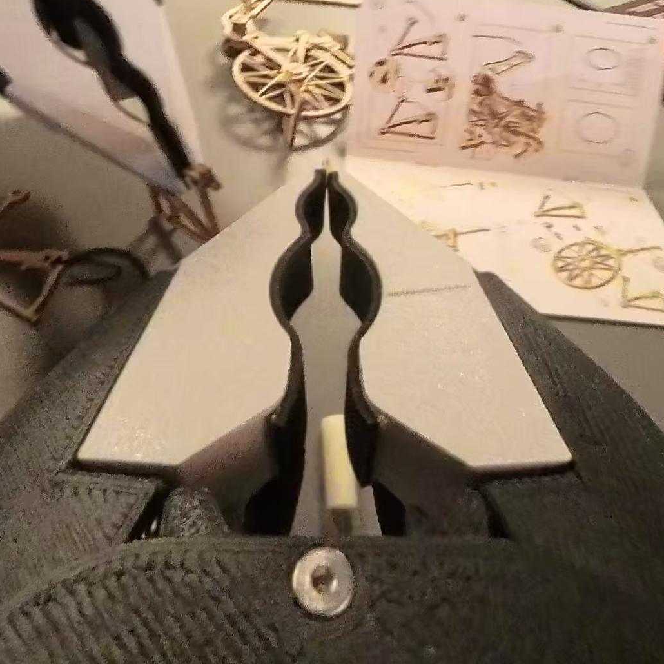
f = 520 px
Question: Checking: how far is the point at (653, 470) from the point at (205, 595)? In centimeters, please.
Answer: Straight line: 5.4 centimetres.

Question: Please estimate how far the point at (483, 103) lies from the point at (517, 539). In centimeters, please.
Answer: It comes to 24.4 centimetres.

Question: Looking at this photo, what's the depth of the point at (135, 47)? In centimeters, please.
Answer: 16.1 centimetres.

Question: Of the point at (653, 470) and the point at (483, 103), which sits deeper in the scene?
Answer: I'd go with the point at (483, 103).

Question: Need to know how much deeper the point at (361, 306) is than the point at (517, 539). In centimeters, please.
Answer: Depth difference is 4.3 centimetres.

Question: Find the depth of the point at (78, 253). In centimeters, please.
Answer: Somewhere near 20.9 centimetres.

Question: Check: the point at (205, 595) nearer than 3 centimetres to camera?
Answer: no

